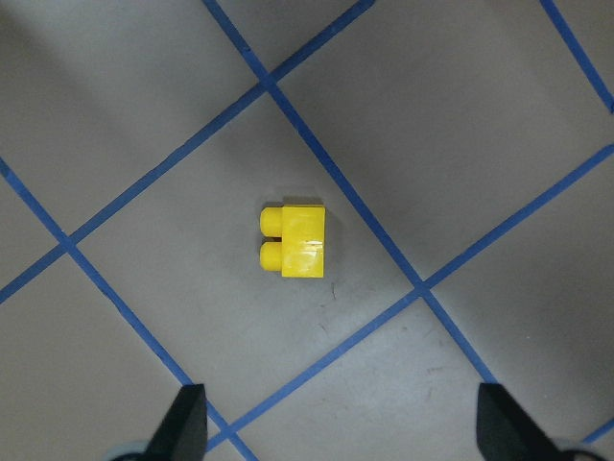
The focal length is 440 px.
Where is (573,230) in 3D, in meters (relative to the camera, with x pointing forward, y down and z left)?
(0.424, -0.002, -0.251)

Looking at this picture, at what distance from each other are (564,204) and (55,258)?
0.481m

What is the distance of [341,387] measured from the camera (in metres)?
0.443

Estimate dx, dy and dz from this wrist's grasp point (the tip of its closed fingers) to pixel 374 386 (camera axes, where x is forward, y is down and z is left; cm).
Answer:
(28.4, 9.6, -5.3)

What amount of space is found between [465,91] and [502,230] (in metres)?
0.134

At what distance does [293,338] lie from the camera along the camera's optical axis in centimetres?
43.4

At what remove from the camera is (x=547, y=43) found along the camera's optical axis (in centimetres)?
39.6

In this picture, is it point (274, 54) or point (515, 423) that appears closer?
point (515, 423)

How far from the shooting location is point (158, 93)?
1.296ft

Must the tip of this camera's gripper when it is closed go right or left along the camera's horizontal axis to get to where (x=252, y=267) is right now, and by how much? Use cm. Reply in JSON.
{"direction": "left", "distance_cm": 6.6}

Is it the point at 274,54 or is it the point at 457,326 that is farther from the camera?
the point at 457,326

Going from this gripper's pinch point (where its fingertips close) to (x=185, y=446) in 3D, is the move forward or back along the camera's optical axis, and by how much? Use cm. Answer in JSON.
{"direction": "back", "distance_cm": 3.7}

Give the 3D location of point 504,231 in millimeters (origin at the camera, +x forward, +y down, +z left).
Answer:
(423, 0, -185)

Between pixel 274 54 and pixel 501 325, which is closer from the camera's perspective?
pixel 274 54

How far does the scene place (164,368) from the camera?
435 millimetres

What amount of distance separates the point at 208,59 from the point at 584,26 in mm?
336

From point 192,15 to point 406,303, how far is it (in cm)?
32.6

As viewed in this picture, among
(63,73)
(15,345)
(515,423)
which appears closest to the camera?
(515,423)

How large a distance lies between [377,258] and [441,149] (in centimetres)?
11.7

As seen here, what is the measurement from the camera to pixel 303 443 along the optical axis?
1.481 feet

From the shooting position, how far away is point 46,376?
433 millimetres

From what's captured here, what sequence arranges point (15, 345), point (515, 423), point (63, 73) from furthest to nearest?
1. point (15, 345)
2. point (63, 73)
3. point (515, 423)

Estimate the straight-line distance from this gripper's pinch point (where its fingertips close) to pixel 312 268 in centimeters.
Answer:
23.3

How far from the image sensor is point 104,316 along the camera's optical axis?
1.395 feet

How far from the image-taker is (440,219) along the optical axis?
0.419 meters

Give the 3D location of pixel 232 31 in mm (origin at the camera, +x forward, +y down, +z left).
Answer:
(388, -176, 67)

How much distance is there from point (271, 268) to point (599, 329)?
0.331m
